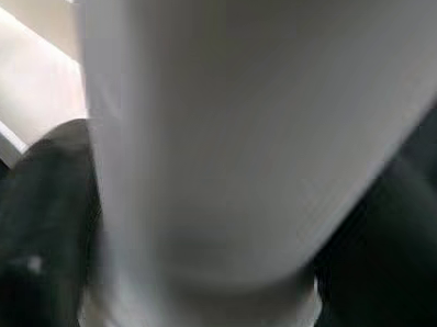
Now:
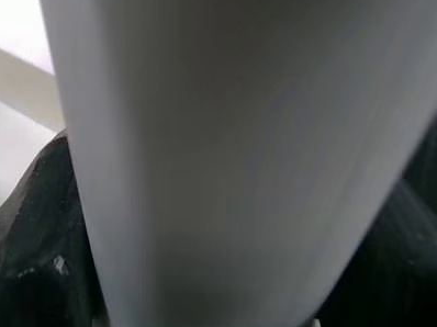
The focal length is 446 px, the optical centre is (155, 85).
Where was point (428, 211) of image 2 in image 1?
on the gripper
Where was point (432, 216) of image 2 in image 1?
on the gripper
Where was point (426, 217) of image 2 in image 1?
on the gripper
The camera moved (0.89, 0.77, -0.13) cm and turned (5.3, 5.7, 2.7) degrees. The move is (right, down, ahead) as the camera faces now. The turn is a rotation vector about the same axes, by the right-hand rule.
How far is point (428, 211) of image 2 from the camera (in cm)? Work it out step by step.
In image 1: it moves with the camera, so can't triangulate
Depth ≈ 6.2 cm
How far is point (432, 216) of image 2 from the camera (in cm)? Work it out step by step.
In image 1: it moves with the camera, so can't triangulate
Depth ≈ 6.1 cm
